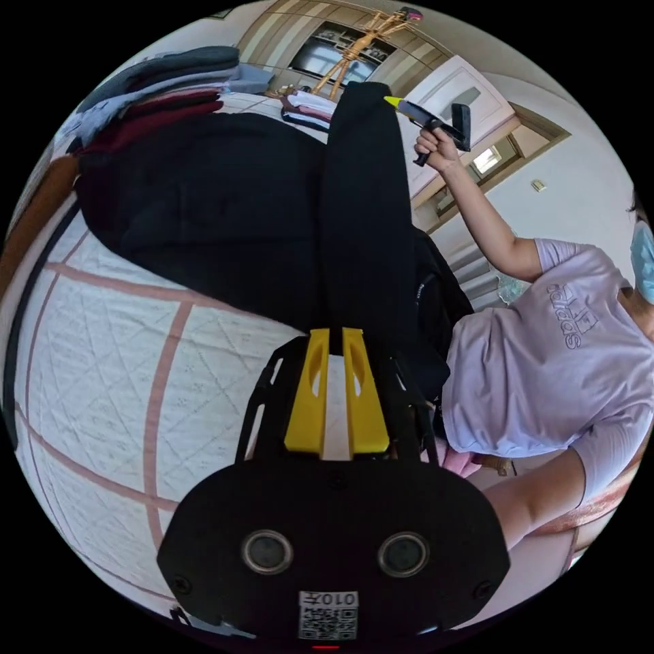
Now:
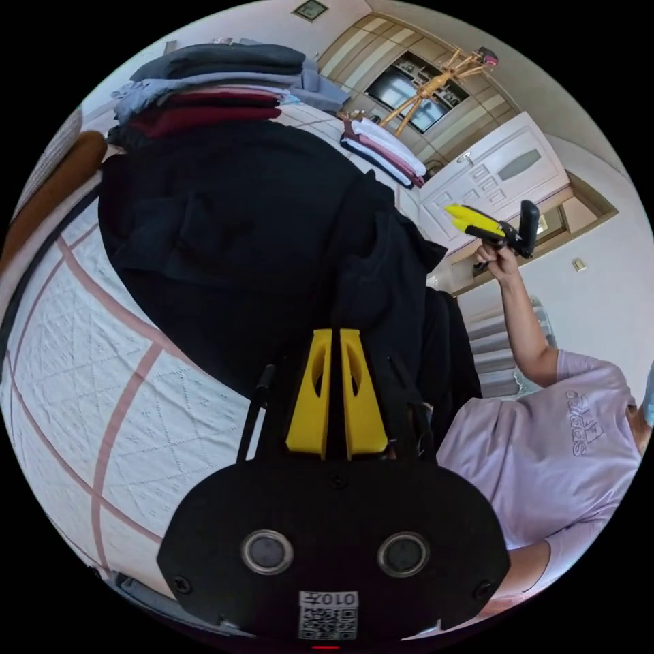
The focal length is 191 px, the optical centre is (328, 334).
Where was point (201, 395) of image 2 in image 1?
[241, 332]
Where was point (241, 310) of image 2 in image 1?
[257, 255]
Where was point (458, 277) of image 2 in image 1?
[425, 220]
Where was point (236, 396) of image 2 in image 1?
[274, 324]
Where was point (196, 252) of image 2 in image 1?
[203, 218]
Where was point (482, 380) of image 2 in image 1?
[470, 308]
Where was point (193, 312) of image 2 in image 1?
[216, 264]
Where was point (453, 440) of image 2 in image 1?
[456, 351]
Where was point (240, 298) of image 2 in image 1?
[253, 245]
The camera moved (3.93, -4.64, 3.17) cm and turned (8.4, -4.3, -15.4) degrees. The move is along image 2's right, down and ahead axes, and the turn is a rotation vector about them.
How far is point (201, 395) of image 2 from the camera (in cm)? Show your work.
Match in image 1: (241, 332)
Lens distortion: too large to triangulate
Estimated depth ≈ 12.9 cm
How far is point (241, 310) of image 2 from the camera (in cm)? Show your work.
Match in image 1: (257, 255)
Lens distortion: too large to triangulate
Estimated depth ≈ 15.7 cm
